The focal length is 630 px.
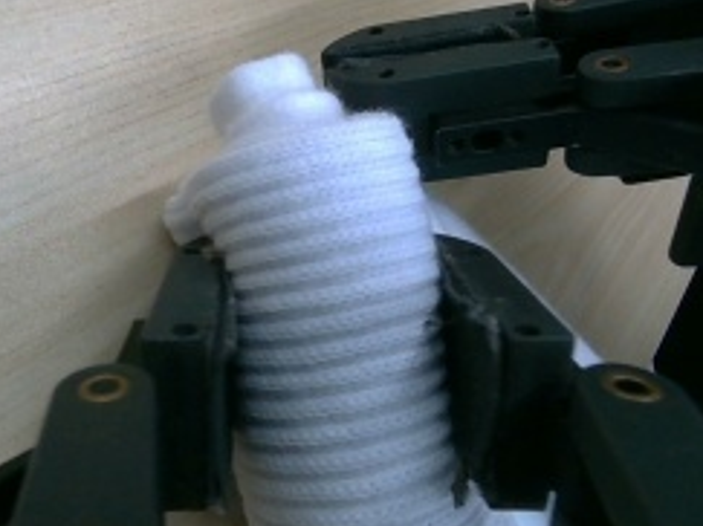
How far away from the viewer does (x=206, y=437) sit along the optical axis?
0.228 ft

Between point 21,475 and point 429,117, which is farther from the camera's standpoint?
point 429,117

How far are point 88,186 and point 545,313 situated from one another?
77mm

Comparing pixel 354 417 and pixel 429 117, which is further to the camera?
pixel 429 117

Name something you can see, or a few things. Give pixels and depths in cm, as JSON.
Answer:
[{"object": "sock", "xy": [331, 328], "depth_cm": 7.9}]

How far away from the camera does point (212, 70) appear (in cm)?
13.1

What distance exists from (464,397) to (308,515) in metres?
0.03

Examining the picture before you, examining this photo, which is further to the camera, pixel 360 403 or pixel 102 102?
pixel 102 102

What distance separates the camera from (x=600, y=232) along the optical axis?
0.767 feet

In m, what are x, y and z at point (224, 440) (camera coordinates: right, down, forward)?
(-0.015, 0.021, 0.074)

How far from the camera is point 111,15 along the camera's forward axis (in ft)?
0.38

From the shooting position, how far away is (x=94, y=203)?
106mm

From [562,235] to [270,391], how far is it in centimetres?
15.9

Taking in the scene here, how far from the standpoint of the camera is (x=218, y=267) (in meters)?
0.09

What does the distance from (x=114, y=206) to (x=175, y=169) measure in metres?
0.02

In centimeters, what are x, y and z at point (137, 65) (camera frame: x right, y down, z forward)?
(-4.2, -3.9, 11.8)

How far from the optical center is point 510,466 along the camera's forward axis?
75 mm

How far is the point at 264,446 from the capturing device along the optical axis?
0.08 metres
